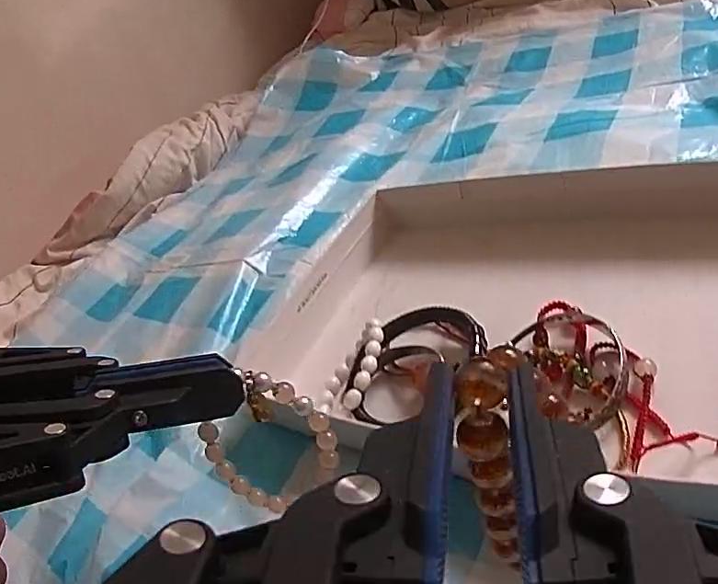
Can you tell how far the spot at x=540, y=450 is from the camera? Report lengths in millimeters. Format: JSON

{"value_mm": 87}

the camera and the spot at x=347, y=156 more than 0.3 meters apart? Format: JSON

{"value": true}

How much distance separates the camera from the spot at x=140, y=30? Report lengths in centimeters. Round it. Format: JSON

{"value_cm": 94}

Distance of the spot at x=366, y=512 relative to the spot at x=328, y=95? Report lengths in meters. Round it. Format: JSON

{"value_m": 0.81}

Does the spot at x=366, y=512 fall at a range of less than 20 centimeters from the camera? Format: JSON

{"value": true}

